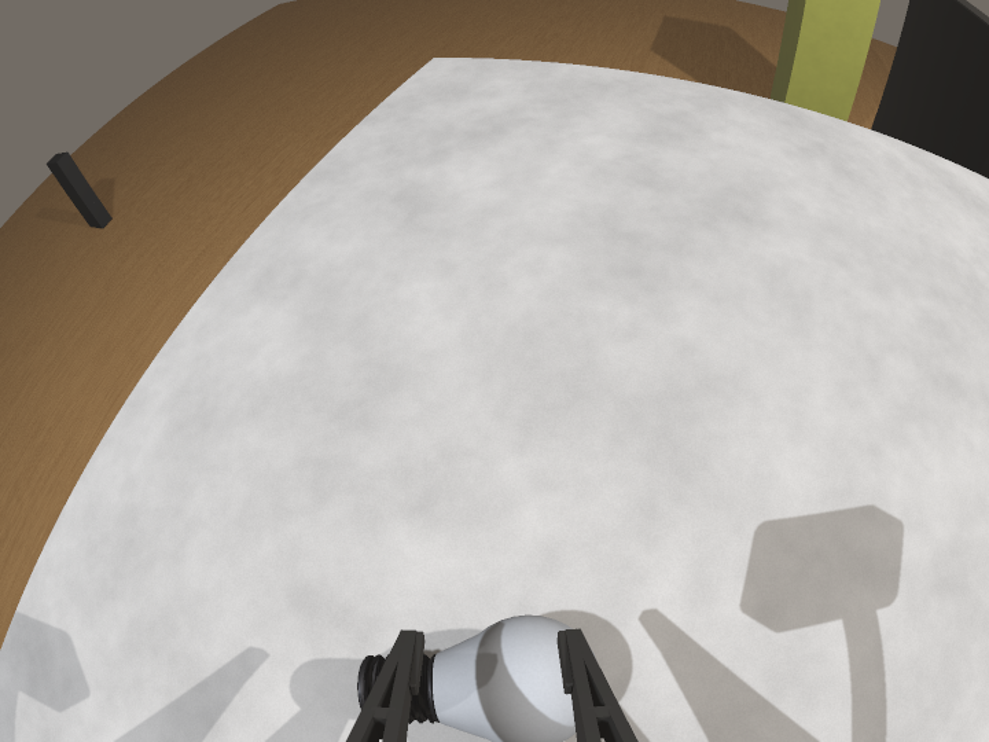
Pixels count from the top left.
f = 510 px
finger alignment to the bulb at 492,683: right: 0.0 cm, down: 2.6 cm
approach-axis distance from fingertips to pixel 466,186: 26.8 cm
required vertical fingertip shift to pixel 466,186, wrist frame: up: 11.9 cm
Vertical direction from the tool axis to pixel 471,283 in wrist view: up
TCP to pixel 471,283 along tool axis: 19.2 cm
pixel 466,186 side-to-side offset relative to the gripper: left: 1.6 cm
